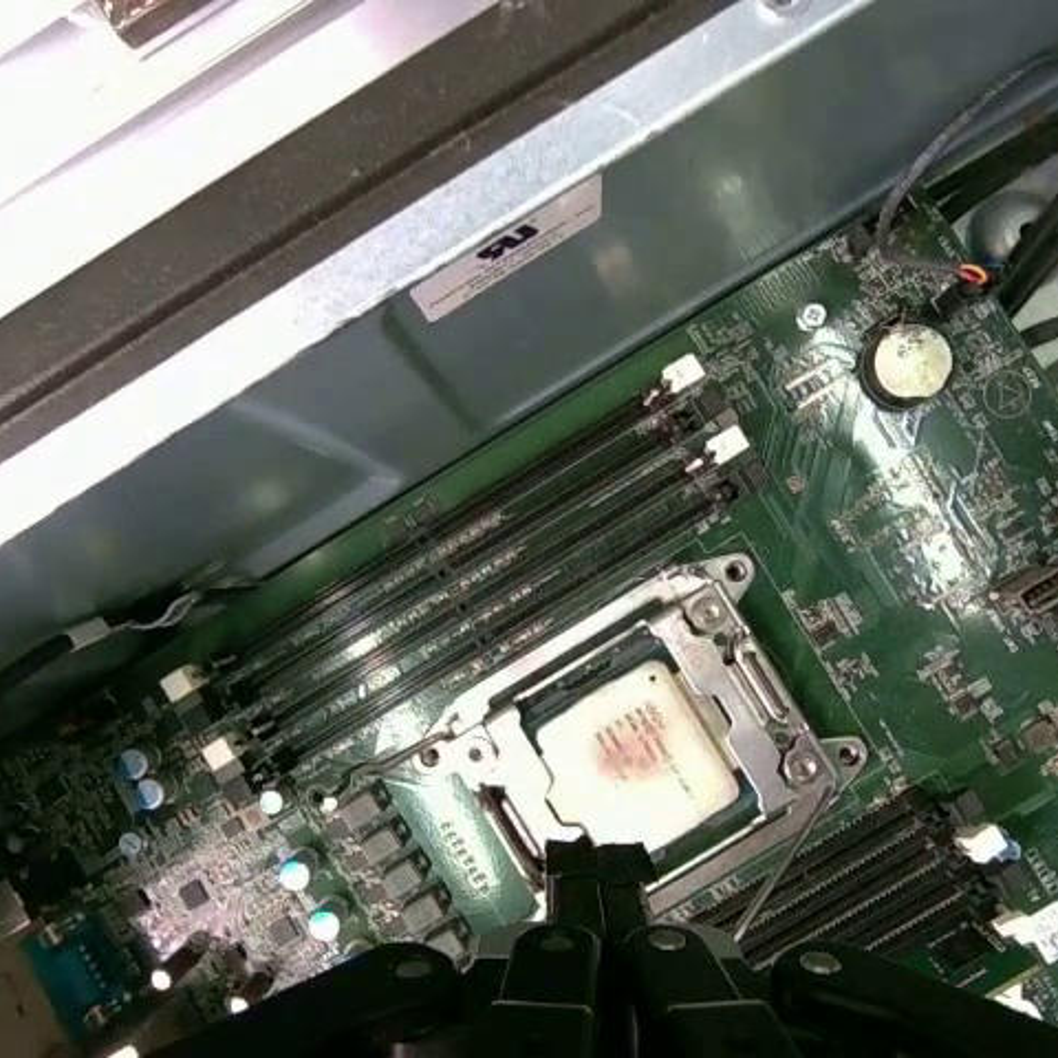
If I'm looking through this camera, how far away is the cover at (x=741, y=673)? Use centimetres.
22 cm from the camera.
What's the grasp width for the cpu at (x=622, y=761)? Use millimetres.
I'd estimate 44 mm.
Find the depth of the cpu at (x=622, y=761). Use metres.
Looks like 0.22 m.
